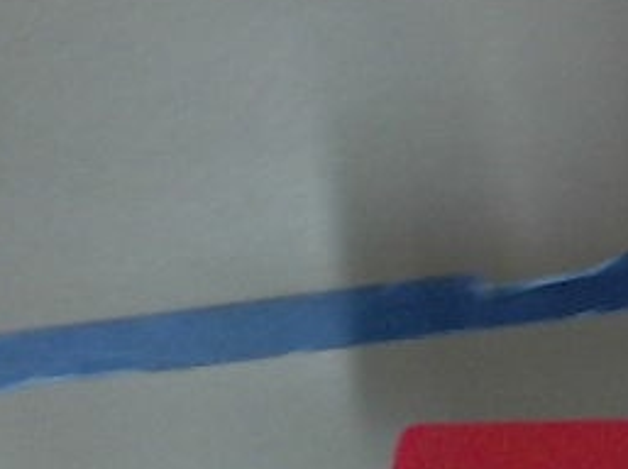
pixel (433, 186) depth estimate: 18.1 centimeters
depth at pixel (145, 301): 19.6 centimeters
d(pixel (433, 186), pixel (331, 142)): 1.8 centimeters
camera depth of pixel (331, 142): 18.3 centimeters
spatial distance pixel (536, 272) to pixel (475, 387): 2.3 centimeters
depth to pixel (294, 260): 18.9 centimeters
